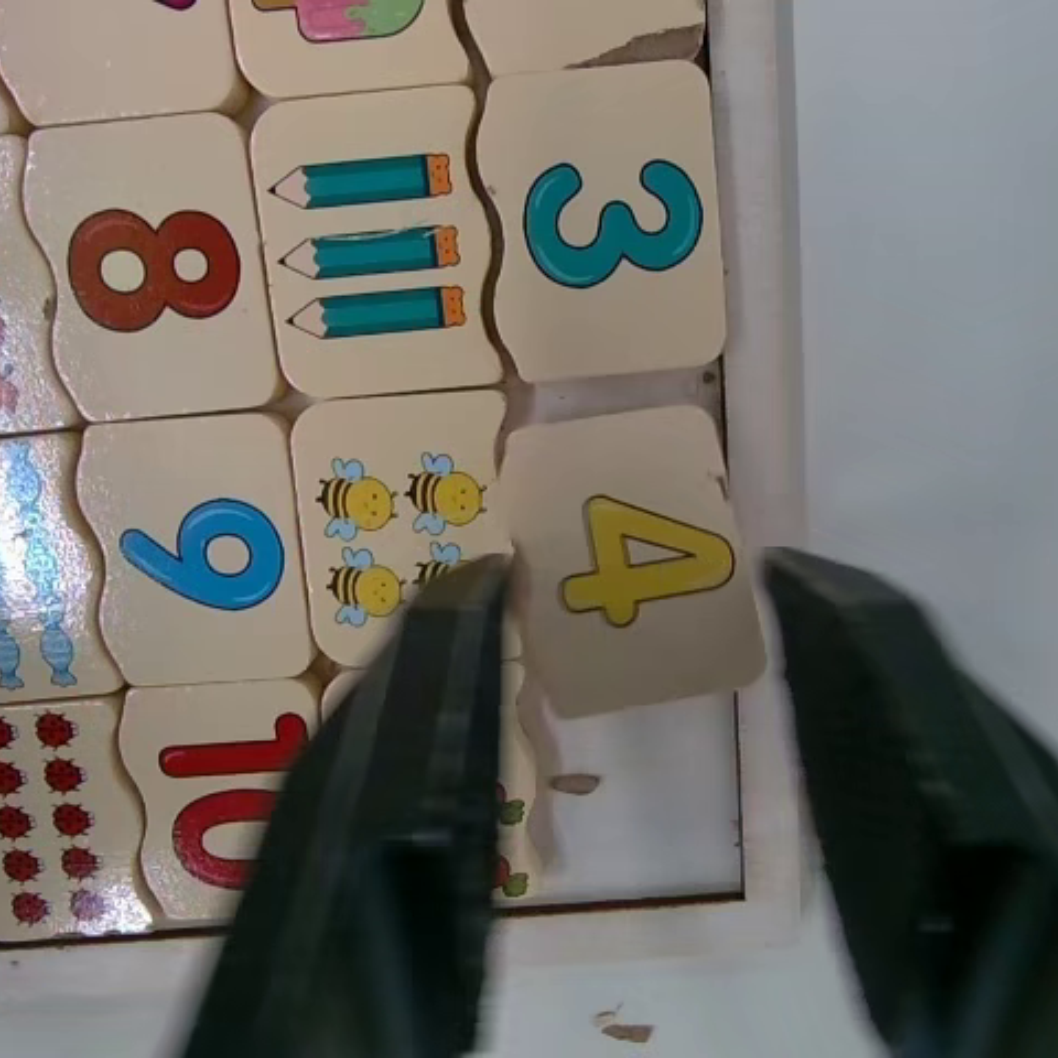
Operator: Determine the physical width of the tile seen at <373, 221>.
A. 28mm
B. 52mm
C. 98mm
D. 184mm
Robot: A
